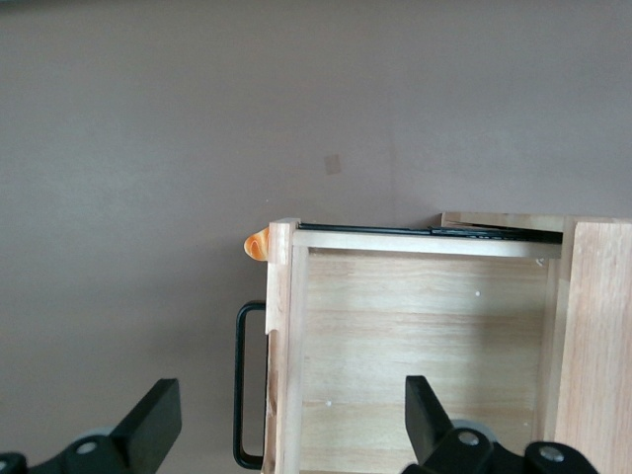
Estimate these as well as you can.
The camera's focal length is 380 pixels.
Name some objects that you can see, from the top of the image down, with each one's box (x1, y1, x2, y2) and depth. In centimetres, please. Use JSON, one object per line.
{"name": "wooden drawer cabinet", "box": [263, 213, 632, 474], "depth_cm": 36.5}
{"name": "orange wooden object", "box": [244, 227, 269, 261], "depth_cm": 58.7}

